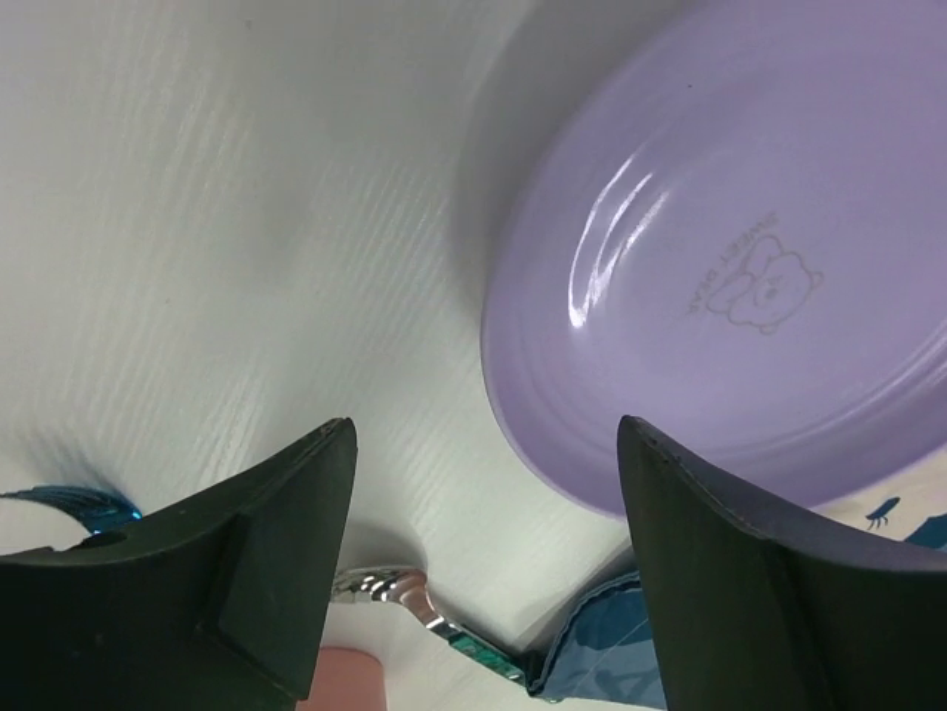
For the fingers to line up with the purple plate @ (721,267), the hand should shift eight centimetres right.
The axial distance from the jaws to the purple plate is six centimetres.
